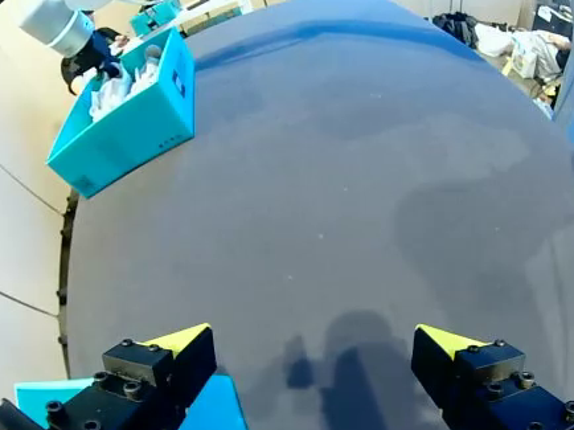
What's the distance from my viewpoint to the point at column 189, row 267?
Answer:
35.9 cm
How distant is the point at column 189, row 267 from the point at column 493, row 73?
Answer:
66.8 cm
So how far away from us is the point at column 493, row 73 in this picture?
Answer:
40.7 cm
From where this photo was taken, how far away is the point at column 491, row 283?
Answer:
24.7 cm
